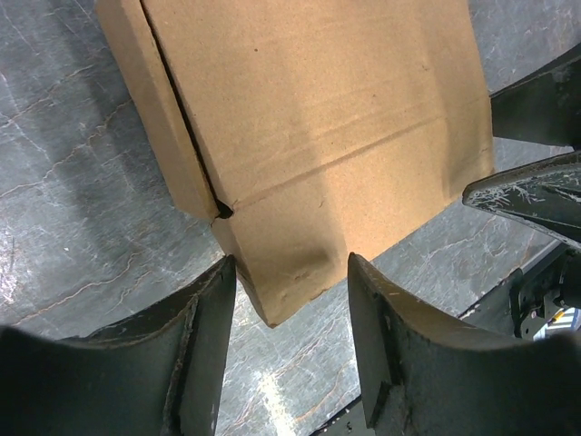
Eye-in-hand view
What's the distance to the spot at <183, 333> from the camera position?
About 7.9 cm.
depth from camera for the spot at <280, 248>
About 14.1 cm.
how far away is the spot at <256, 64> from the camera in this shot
About 13.1 cm.
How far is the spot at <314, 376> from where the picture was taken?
About 24.2 cm.
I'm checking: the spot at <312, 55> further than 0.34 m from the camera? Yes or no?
No.
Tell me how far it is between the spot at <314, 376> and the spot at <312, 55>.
About 20.0 cm.
